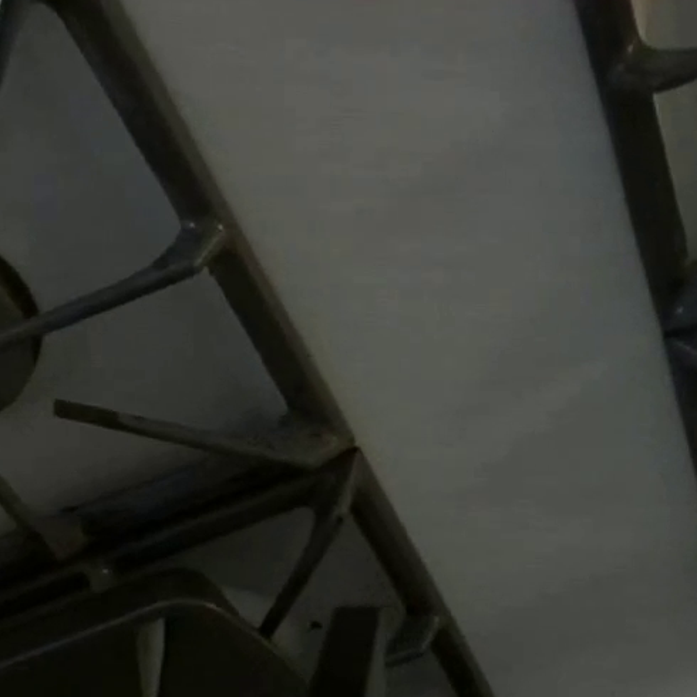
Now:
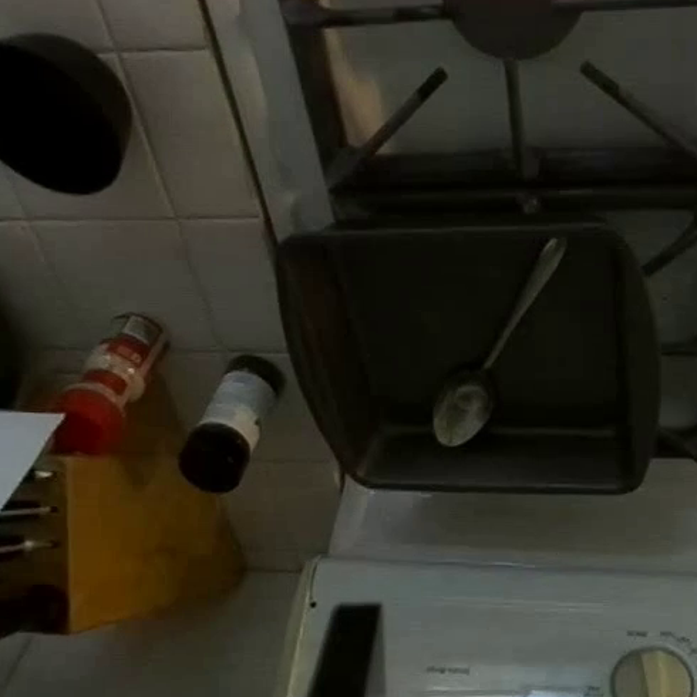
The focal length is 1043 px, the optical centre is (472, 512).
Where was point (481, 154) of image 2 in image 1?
[6, 538]
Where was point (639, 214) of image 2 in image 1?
[247, 531]
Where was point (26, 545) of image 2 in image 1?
out of view
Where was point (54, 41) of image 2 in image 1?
out of view
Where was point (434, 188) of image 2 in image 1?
out of view
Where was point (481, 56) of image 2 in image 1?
out of view
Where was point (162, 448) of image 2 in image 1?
out of view
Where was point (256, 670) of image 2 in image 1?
out of view
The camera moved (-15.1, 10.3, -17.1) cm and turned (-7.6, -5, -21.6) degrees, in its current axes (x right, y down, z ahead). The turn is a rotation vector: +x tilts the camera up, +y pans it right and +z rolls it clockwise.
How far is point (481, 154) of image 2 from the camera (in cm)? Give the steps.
In image 1: (6, 538)
Lens distortion: small
Without the rotation = (6, 538) rotated by (7.6, 5, 21.6) degrees = (151, 250)
Shift in x = 151 - 481 = -330 px
Pixels from centre = 151 - 472 = -321 px
Depth = (focal length * move right - pixels from centre * move ahead) / shift = (1043 * (-15.1) - (-321) * (-17.1)) / (-330) = (-15749.3 - 5489.1) / (-330) = -21238.4 / (-330) = 64.4 cm
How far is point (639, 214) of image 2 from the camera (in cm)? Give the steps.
In image 1: (247, 531)
Lens distortion: small
Without the rotation = (247, 531) rotated by (7.6, 5, 21.6) degrees = (371, 329)
Shift in x = 371 - 639 = -268 px
Pixels from centre = 371 - 472 = -101 px
Depth = (focal length * move right - pixels from centre * move ahead) / shift = (1043 * (-15.1) - (-101) * (-17.1)) / (-268) = (-15749.3 - 1727.1) / (-268) = -17476.4 / (-268) = 65.2 cm
